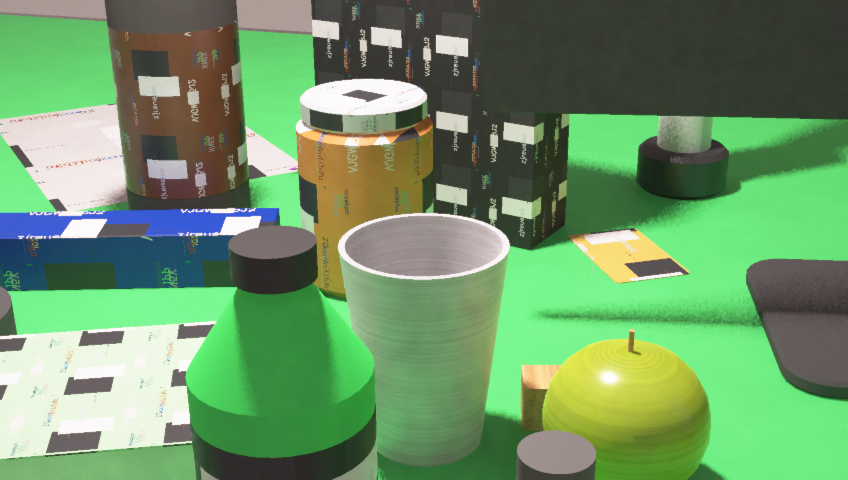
Question: Checking: how far is the jar seen at [360, 162] from the card seen at [627, 255]? Roughly is fine. Answer in a sentence.
Answer: The straight-line distance between the jar seen at [360, 162] and the card seen at [627, 255] is 21 cm.

Question: The card seen at [627, 255] or the bottle seen at [281, 373], farther from camera? Answer in a sentence.
Answer: Depth comparison of the card seen at [627, 255] and the bottle seen at [281, 373]: the farther is the card.

Question: I need the actual distance from the cup seen at [426, 327] to pixel [442, 68], not the on-screen one. Roughly is fine. Answer in a sentence.
Answer: As the crow flies, the cup seen at [426, 327] to pixel [442, 68] is 32 cm.

Question: Which is further off, the jar seen at [360, 162] or pixel [127, 163]? Answer in a sentence.
Answer: Looking at the jar seen at [360, 162] and pixel [127, 163], the one further back is pixel [127, 163].

Question: For this image, determine the depth of the cup seen at [426, 327]. Roughly is fine. Answer in a sentence.
Answer: Judging by eye, the cup seen at [426, 327] is 50 cm from the camera.

Question: Tell me how far into the scene pixel [337, 436] sits, measured from the camera. Roughly is fine. Tell me briefly.
Answer: Pixel [337, 436] has a depth from the camera of 38 cm.

